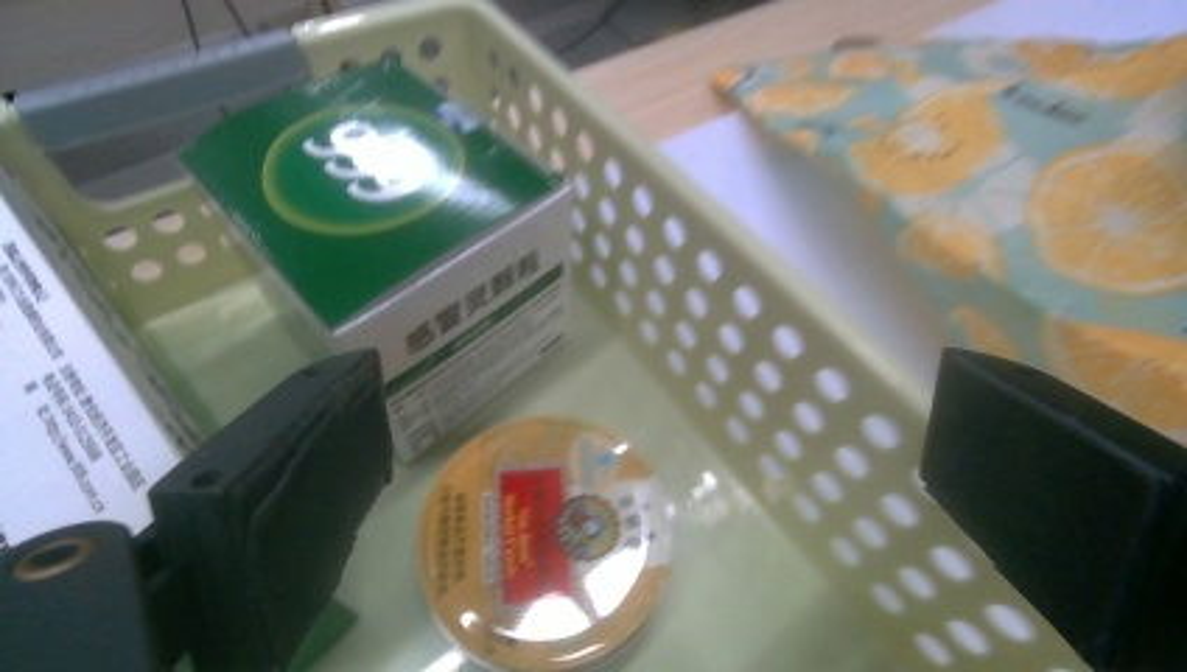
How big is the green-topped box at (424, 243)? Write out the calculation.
Actual span ≈ 11.2 cm
Endpoints: (309, 85), (519, 372)
Apparent span = √((519 − 309)² + (372 − 85)²) = 356 px
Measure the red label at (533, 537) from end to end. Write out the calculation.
Actual span ≈ 3.3 cm
Endpoints: (530, 472), (536, 597)
Apparent span = √((536 − 530)² + (597 − 472)²) = 125 px
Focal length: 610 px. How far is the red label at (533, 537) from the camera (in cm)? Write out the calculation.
Distance from the camera = focal length × actual span ÷ apparent span = 610 × 3.3 ÷ 125 = 16.1 cm
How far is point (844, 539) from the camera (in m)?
0.167
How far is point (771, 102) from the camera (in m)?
0.320
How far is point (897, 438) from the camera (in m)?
0.136
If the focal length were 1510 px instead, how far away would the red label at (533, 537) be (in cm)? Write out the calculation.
Distance from the camera = focal length × actual span ÷ apparent span = 1510 × 3.3 ÷ 125 = 39.9 cm
